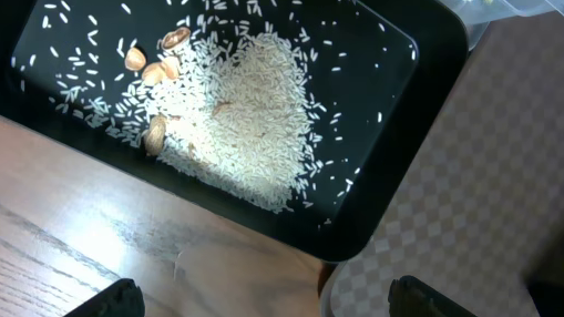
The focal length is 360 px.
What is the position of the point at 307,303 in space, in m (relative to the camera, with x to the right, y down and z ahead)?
(0.021, 0.120, 0.297)

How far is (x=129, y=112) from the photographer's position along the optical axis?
0.24 meters

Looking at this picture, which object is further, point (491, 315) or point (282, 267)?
point (491, 315)

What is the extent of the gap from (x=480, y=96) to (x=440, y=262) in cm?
14.4

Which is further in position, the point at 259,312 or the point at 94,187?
the point at 259,312

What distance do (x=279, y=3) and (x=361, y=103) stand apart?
0.308 feet

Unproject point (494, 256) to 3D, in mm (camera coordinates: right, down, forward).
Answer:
(194, 90, 334)

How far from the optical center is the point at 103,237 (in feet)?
0.81

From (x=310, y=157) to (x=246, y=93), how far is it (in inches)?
2.67

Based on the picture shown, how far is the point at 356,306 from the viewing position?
1.003 feet

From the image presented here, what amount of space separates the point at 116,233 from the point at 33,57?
127mm

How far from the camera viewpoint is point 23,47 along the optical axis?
0.22m

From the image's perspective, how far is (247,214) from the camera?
254 millimetres

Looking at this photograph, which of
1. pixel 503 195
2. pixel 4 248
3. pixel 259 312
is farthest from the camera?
pixel 503 195

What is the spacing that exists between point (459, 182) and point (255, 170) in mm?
177

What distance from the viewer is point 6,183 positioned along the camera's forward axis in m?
0.23

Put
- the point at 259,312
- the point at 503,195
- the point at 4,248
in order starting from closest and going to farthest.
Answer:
the point at 4,248, the point at 259,312, the point at 503,195

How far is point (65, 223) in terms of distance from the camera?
23.9cm

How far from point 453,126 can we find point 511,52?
0.08m

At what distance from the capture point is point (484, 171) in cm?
31.7

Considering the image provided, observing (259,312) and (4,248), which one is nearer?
(4,248)

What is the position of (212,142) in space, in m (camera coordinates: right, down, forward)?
(-0.050, -0.011, 0.252)

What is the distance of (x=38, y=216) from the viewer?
23.4 centimetres
